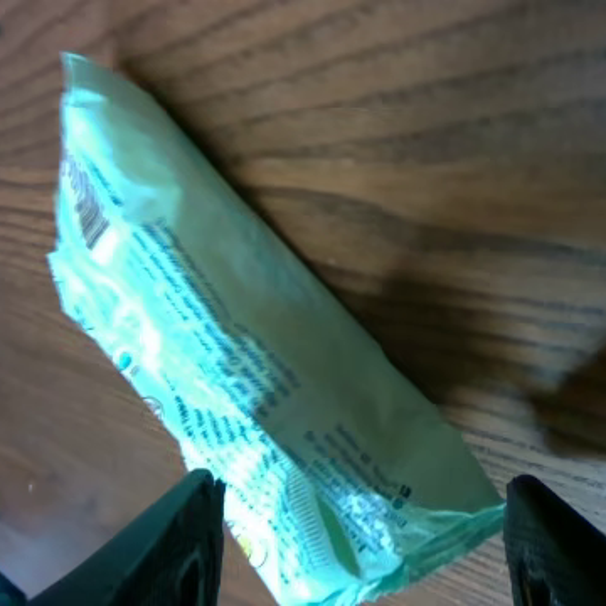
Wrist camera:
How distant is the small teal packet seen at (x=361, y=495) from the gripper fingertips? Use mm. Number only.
4

